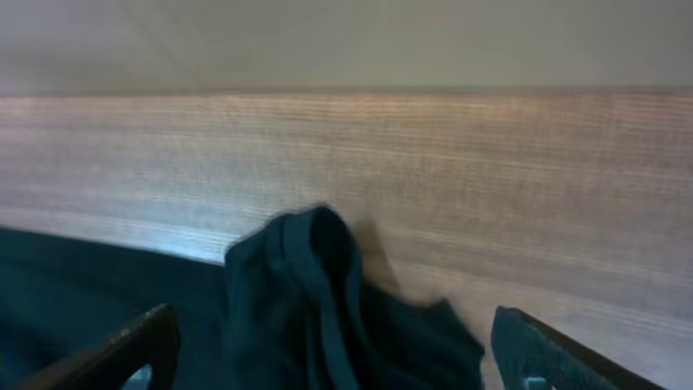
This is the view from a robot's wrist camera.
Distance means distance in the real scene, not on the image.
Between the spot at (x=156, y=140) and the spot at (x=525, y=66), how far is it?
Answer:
23.5 cm
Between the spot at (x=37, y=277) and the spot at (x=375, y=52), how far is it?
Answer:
25.7 cm
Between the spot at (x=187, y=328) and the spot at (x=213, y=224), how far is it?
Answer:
6.0 cm
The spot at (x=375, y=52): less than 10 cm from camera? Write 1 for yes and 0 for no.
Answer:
0
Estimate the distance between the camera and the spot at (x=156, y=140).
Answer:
24.4 cm
